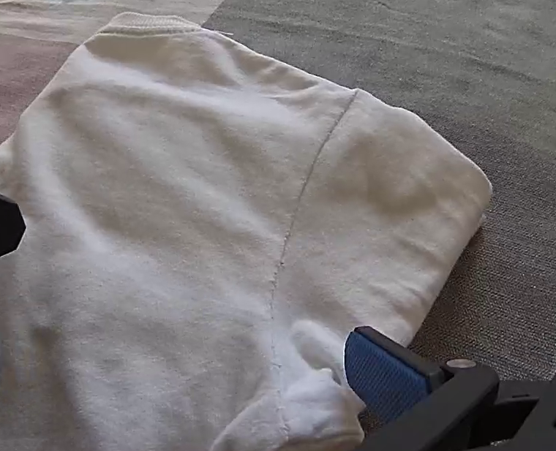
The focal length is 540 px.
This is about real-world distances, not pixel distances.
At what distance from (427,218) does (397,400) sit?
11.1 centimetres

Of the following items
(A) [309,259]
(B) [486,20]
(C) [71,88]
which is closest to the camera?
(A) [309,259]

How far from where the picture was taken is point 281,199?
21.1 cm

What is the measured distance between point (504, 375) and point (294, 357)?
3.64 inches

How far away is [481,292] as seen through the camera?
222mm

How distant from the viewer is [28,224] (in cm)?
20.9

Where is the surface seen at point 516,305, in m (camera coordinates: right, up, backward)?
(0.104, -0.034, -0.217)

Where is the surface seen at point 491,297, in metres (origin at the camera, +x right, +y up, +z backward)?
(0.092, -0.030, -0.221)

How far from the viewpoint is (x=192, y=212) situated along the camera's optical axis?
0.688ft

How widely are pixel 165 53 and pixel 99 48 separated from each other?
0.134 ft

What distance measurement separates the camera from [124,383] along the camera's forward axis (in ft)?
0.556

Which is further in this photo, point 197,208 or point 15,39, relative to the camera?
point 15,39

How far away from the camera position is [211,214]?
20.9cm

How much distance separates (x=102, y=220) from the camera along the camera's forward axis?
0.211 m

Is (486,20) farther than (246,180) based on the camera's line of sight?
Yes

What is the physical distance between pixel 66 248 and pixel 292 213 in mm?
88

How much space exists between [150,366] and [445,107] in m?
0.205

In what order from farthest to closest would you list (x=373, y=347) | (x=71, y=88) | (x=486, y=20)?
(x=486, y=20)
(x=71, y=88)
(x=373, y=347)

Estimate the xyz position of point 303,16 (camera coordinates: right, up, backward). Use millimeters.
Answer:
(20, 134, -336)

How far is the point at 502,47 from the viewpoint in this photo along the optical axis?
31.5 cm

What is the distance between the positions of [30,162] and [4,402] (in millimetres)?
110

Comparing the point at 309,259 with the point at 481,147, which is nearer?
the point at 309,259

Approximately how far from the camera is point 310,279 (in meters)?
0.192
